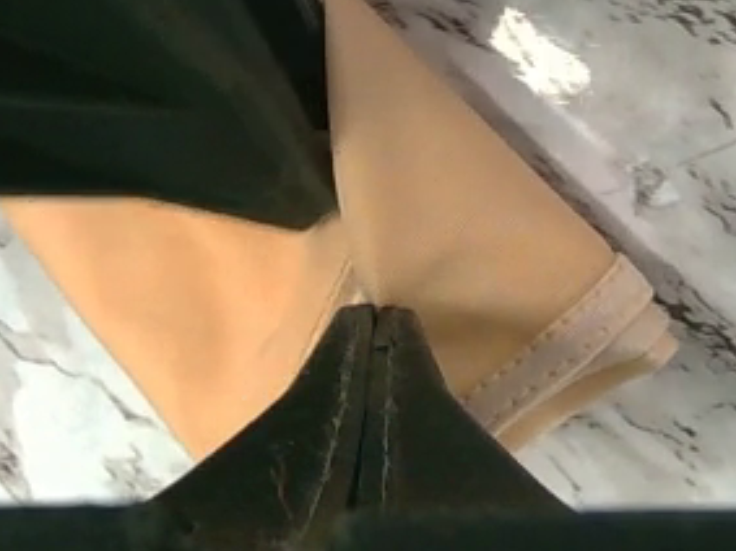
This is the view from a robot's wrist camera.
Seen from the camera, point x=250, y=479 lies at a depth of 87 mm.
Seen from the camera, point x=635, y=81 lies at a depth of 151 mm.
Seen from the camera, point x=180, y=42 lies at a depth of 115 mm.
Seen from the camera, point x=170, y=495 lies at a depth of 85 mm.
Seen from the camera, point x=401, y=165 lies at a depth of 149 mm.
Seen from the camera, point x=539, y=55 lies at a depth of 156 mm.
